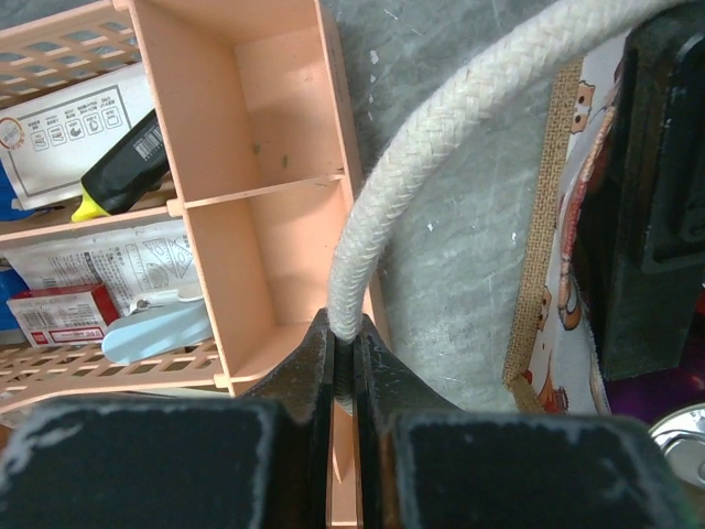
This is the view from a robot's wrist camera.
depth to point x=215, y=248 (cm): 19.6
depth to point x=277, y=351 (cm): 22.0
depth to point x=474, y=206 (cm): 24.2
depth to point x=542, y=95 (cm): 22.2
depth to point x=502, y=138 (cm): 23.1
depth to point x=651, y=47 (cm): 7.2
